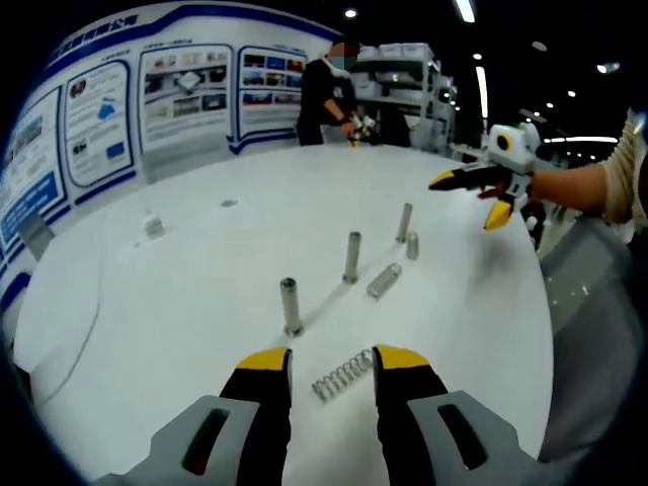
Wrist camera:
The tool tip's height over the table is 4.9 cm.
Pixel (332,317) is 0.0 cm above the table.
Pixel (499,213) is 9.4 cm above the table.
